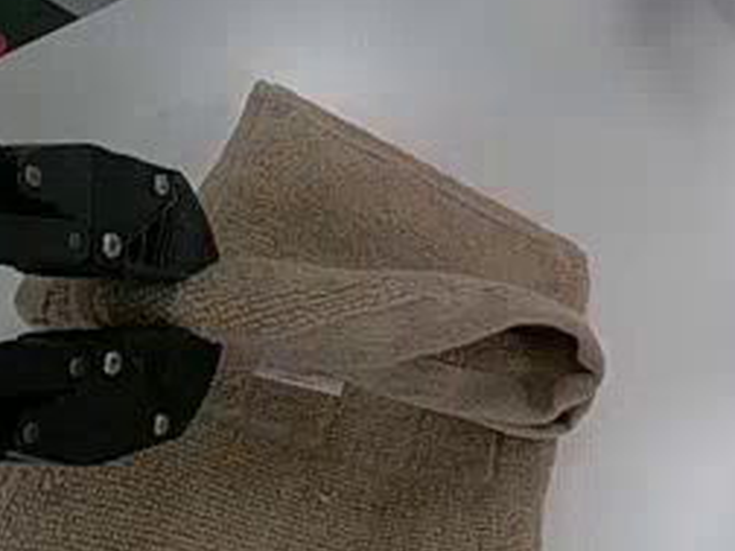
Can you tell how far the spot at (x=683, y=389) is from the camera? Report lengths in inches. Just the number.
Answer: 12.6
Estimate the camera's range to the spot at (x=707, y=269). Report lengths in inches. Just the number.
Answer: 14.3
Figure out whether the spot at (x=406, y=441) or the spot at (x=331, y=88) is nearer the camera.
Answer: spot at (x=406, y=441)
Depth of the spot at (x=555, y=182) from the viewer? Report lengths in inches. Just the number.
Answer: 13.8
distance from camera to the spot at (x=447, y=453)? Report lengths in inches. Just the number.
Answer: 10.2
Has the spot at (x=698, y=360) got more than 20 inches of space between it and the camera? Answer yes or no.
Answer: no
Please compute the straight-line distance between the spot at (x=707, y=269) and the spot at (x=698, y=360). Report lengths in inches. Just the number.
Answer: 2.5
